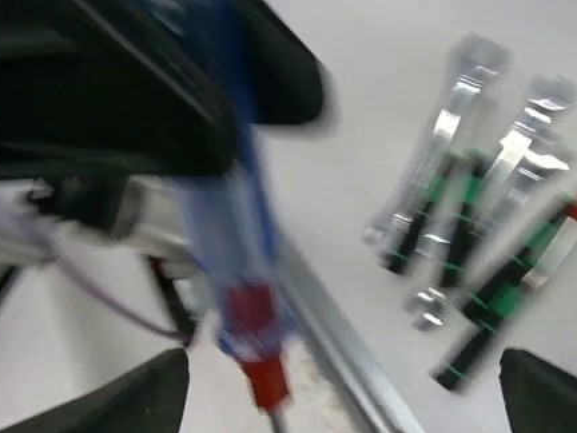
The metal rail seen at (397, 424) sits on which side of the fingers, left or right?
right

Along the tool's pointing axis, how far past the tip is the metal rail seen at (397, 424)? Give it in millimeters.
about 85 millimeters

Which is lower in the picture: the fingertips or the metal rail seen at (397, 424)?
the metal rail seen at (397, 424)

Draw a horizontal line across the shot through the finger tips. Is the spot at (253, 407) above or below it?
below

